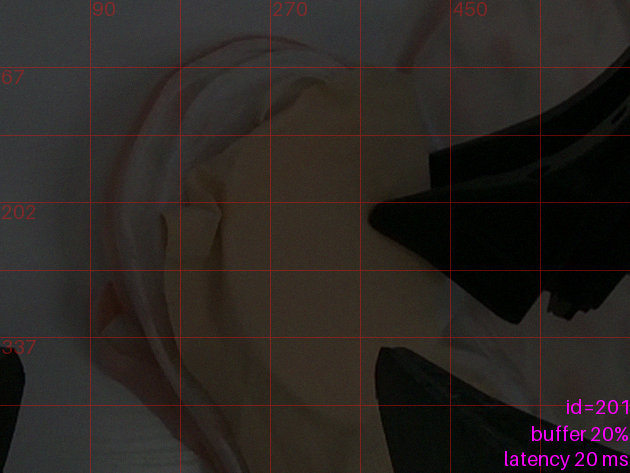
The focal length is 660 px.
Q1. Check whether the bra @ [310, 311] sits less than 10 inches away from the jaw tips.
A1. Yes.

